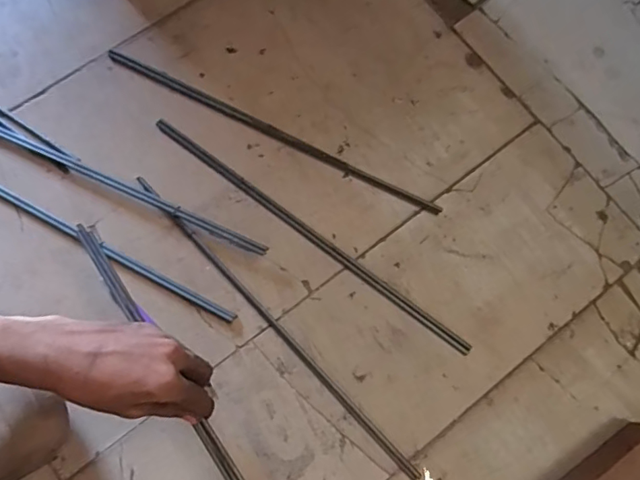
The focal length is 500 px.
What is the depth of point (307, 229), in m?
0.502
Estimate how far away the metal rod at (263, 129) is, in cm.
52.6
